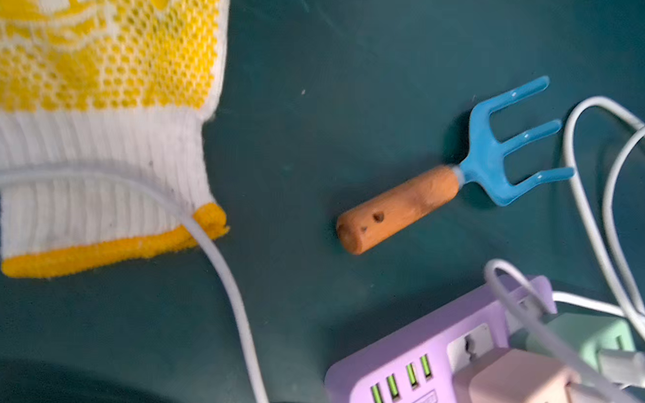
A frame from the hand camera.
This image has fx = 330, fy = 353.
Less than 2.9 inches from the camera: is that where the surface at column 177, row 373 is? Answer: No.
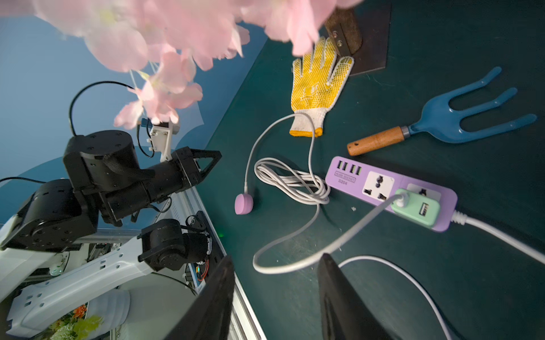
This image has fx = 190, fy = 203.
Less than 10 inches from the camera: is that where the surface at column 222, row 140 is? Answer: No.
